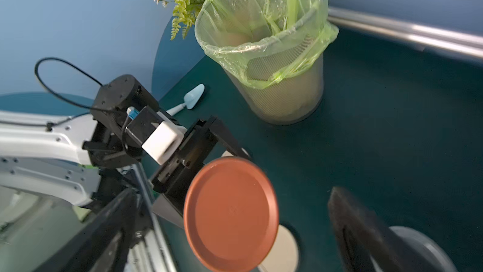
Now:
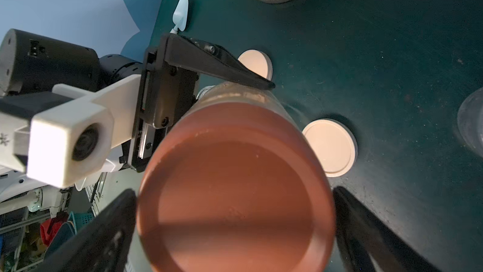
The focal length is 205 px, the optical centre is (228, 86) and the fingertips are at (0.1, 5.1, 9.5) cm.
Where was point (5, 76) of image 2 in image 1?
[117, 98]
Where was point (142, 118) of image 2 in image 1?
[175, 155]
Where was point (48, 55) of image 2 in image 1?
[141, 96]
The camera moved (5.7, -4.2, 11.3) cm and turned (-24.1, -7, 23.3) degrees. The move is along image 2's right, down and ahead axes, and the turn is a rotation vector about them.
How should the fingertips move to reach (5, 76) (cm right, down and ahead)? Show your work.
Same point in image 1: (117, 98)
Lens distortion: small
Corrected for the turn = (117, 98) rotated by (24.1, 7, -23.3) degrees = (141, 51)
Parallax in x = 141 - 5 = 136 px
Pixels from centre = 141 - 228 = -87 px
Depth = (focal length * move right - pixels from centre * move ahead) / parallax = (205 * 5.7 - (-87) * 11.3) / 136 = (1168.5 - (-983.1)) / 136 = 2151.6 / 136 = 15.8 cm
Right of the camera = (x - centre x) * depth / focal length = (5 - 228) * 15.8 / 205 = -17.2 cm
Down from the camera = (y - centre y) * depth / focal length = (76 - 86) * 15.8 / 205 = -0.8 cm
From the fingertips = (right, down, depth) - fingertips = (-17.2, -0.8, 15.8) - (0.1, 5.1, 9.5) = (-17.3, -5.9, 6.3) cm
Between the fingers? no
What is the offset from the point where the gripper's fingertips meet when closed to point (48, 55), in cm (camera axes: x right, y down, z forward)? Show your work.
Same point in image 1: (141, 96)
Lens distortion: small
Corrected for the turn = (141, 96) rotated by (24.1, 7, -23.3) degrees = (160, 40)
Parallax in x = 160 - 48 = 112 px
Pixels from centre = 160 - 228 = -68 px
Depth = (focal length * move right - pixels from centre * move ahead) / parallax = (205 * 5.7 - (-68) * 11.3) / 112 = (1168.5 - (-768.4)) / 112 = 1936.9 / 112 = 17.3 cm
Right of the camera ≈ -15.2 cm
Down from the camera ≈ -2.3 cm
From the fingertips = (right, down, depth) - fingertips = (-15.2, -2.3, 17.3) - (0.1, 5.1, 9.5) = (-15.3, -7.4, 7.8) cm
Between the fingers? no
